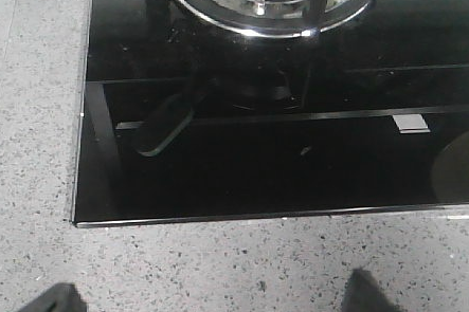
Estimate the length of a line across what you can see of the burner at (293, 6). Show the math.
Real span ≈ 13.8 cm
Edge pixels: (185, 6), (366, 6)
Apparent span = 366 − 185 = 181 px
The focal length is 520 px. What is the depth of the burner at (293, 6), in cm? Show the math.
Depth = focal length × real span / apparent span = 520 × 13.8 / 181 = 39.6 cm
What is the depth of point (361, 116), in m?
0.352
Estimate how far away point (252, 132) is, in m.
0.343
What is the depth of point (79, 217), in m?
0.308
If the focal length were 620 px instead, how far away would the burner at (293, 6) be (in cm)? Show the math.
Depth = focal length × real span / apparent span = 620 × 13.8 / 181 = 47.3 cm
